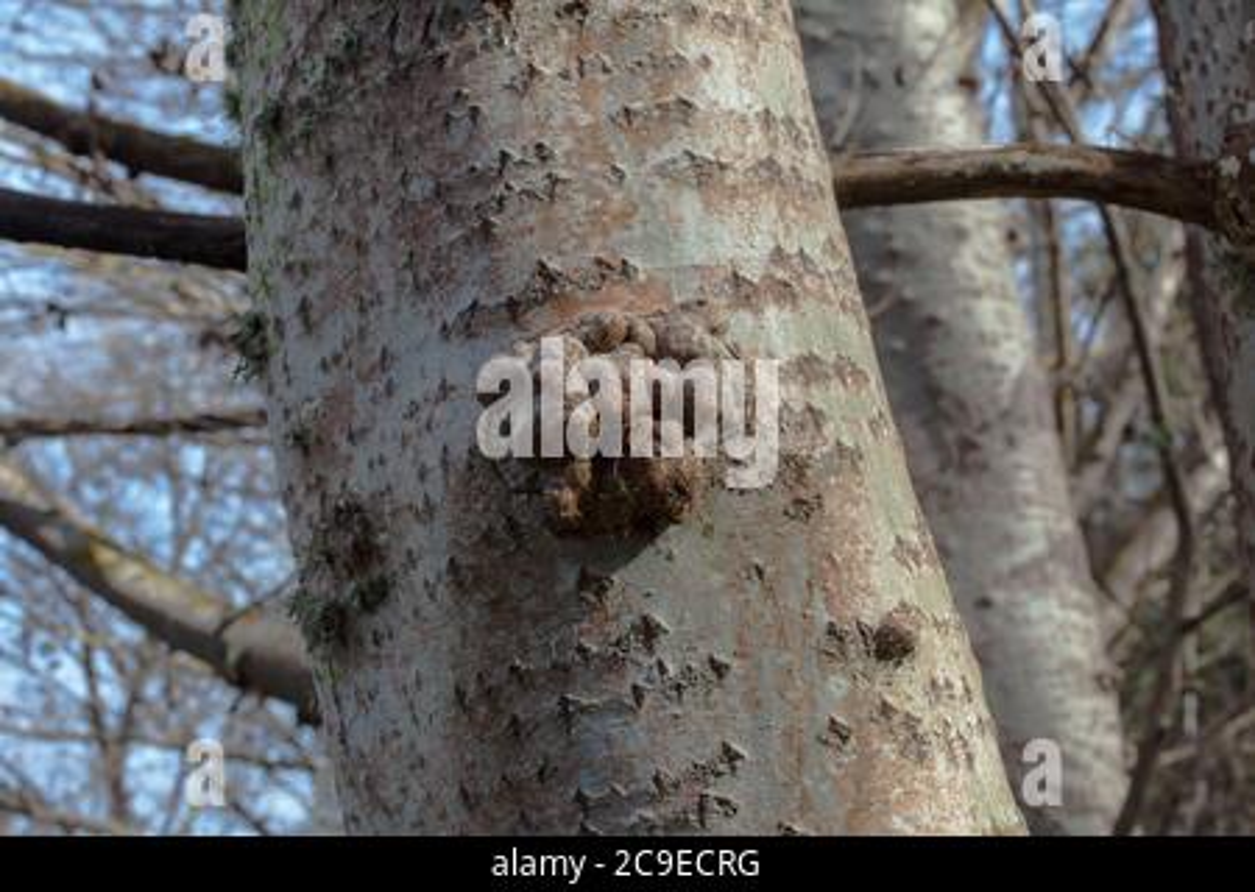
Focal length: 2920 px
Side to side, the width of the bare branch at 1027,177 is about 0.03 m.
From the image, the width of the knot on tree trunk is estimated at 0.09 m.
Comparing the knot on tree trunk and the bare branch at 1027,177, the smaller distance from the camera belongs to the knot on tree trunk.
